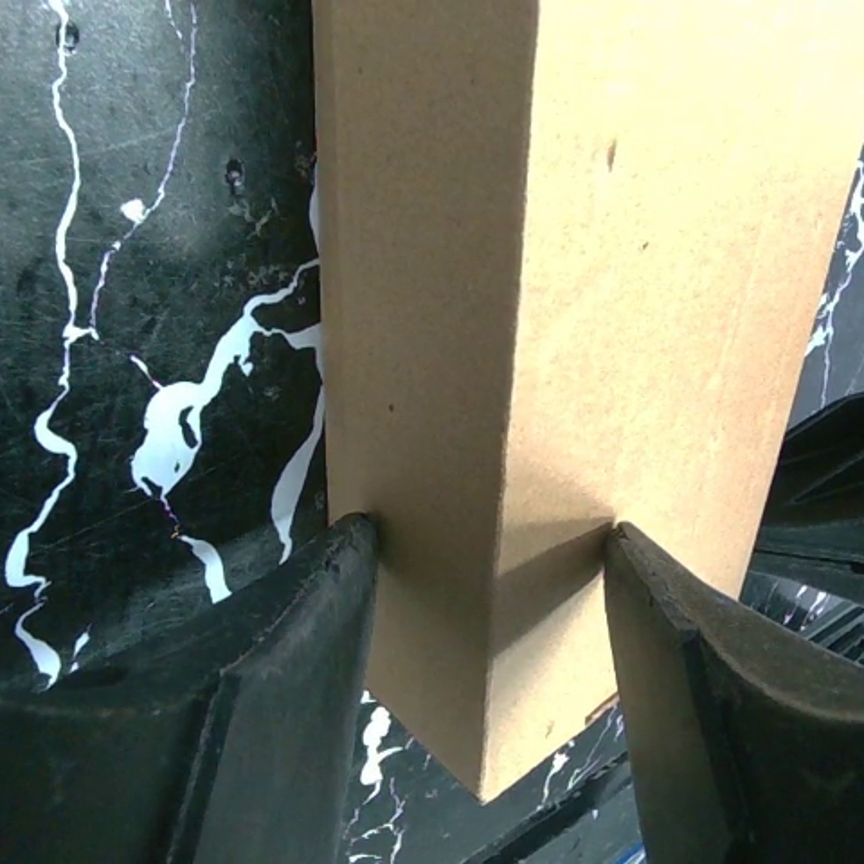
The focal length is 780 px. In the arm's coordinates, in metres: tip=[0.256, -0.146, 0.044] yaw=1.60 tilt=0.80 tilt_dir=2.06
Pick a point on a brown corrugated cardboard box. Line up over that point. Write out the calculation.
Brown corrugated cardboard box: at (589, 153)
Where the gripper would land: (486, 531)
Error right in the picture ≈ 0.000 m
Error up in the picture ≈ 0.073 m
Picture right, in the arm's axes = (cos(yaw), sin(yaw)) = (cos(1.60), sin(1.60)) = (-0.029, 1.000)
Picture up, in the arm's axes = (-sin(yaw), cos(yaw)) = (-1.000, -0.029)
Move = error right * picture right + error up * picture up = 0.000 * (-0.029, 1.000) + 0.073 * (-1.000, -0.029) = (-0.073, -0.002) m
New position = tip + move = (0.256, -0.146) + (-0.073, -0.002) = (0.183, -0.148) m
Distance to move = sqrt((-0.073)^2 + (-0.002)^2) = 0.073 m
Already lined up (within 0.02 m)? 0.073 >= 0.02, so no
